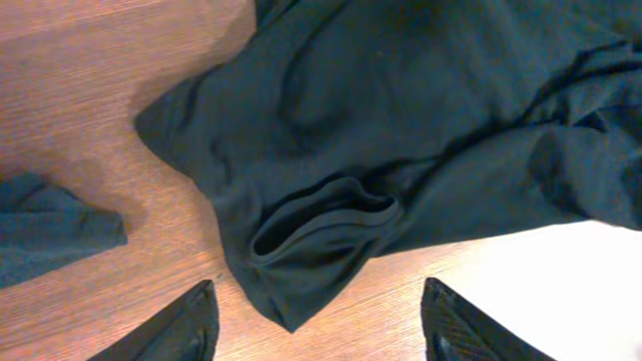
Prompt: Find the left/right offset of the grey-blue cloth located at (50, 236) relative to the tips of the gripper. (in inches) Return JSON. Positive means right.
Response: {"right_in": -8.2}

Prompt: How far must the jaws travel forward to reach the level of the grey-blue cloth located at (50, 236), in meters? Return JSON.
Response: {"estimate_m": 0.134}

